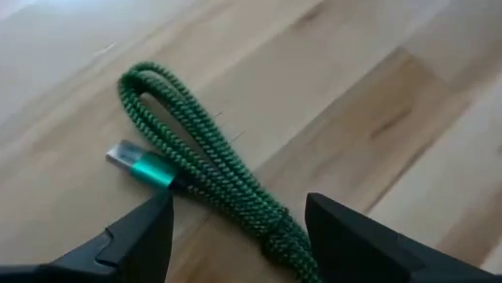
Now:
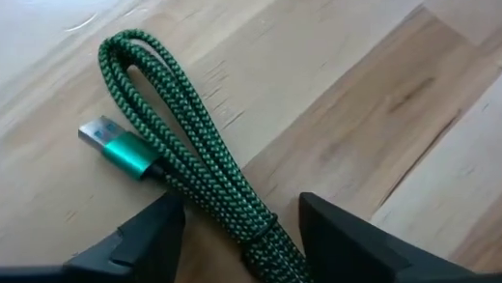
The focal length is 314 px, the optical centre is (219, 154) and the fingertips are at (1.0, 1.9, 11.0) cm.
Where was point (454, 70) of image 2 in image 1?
[428, 103]
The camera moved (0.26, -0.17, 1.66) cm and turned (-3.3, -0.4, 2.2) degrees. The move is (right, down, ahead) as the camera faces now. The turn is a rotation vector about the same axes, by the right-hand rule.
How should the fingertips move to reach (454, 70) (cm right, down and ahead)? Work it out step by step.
In image 1: (428, 103)
Lens distortion: small
Corrected for the turn = (428, 103) rotated by (3.3, 0.4, -2.2) degrees = (431, 76)
Shift in x = 431 - 454 = -23 px
Pixels from centre = 431 - 219 = 212 px
Depth = (focal length · move right - pixels from centre · move ahead) / shift = (314 · 0.26 - 212 · 1.66) / (-23) = (81.64 - 351.92) / (-23) = -270.28 / (-23) = 11.8 cm
Right of the camera ≈ 9.0 cm
Down from the camera ≈ -3.2 cm
Offset = (right, down, depth) - fingertips = (9.0, -3.2, 11.8) - (1.0, 1.9, 11.0) = (8.0, -5.1, 0.8) cm
Is that point where the fingertips would close? no
